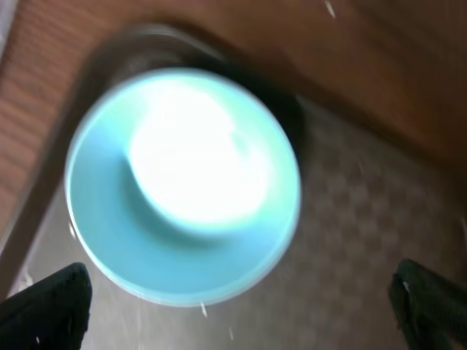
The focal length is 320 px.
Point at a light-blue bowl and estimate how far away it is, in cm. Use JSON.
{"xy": [185, 257], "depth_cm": 20.0}
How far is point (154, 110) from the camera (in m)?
0.181
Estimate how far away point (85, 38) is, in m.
0.202
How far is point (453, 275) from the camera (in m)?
0.225
